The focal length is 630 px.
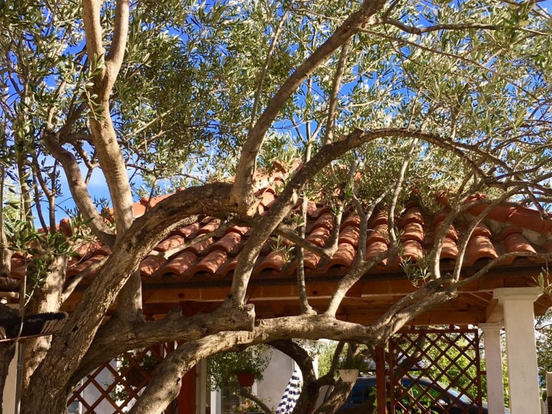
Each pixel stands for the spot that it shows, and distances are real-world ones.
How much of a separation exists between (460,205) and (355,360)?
5309 millimetres

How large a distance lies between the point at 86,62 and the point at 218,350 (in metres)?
2.63

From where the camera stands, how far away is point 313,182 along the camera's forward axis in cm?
513

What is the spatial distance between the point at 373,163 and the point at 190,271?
2125 millimetres

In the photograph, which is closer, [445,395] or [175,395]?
[175,395]

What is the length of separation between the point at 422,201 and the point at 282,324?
3511 millimetres

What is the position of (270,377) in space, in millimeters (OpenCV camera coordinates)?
(-166, 4940, 18284)

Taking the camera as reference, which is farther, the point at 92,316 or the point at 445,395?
the point at 445,395

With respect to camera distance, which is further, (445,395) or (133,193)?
(445,395)

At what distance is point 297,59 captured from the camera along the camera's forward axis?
558cm

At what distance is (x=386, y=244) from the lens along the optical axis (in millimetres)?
5743

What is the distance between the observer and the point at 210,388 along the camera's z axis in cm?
1243

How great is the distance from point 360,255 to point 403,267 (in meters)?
0.62

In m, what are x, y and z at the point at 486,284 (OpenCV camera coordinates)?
(1.87, 0.68, 5.58)

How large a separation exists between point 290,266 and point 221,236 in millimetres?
1312

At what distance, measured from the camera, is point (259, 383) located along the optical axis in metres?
17.7

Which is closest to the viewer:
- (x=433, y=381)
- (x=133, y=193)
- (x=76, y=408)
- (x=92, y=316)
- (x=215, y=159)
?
(x=92, y=316)

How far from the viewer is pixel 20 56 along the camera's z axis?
4285 millimetres

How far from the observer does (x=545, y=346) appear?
41.1 ft

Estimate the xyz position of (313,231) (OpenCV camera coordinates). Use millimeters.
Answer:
(376, 244, 6266)

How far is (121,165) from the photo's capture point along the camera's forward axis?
3754mm

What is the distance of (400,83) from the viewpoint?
6159 millimetres

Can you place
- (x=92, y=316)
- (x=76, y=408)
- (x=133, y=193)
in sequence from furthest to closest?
(x=76, y=408) > (x=133, y=193) > (x=92, y=316)
